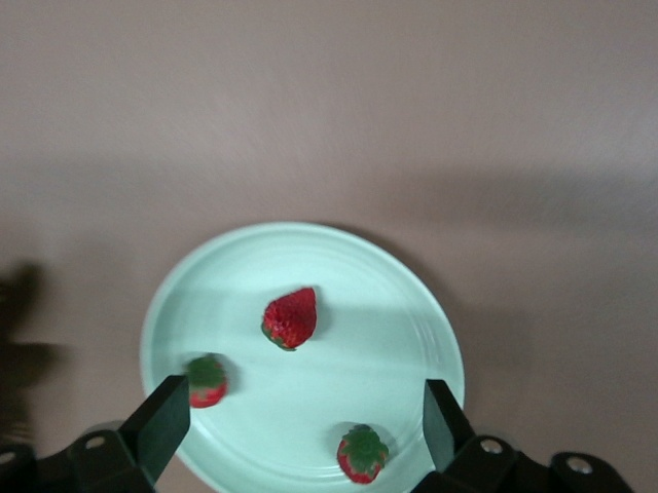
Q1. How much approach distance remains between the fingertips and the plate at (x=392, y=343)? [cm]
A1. About 9 cm.

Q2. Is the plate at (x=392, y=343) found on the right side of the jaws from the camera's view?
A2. Yep.

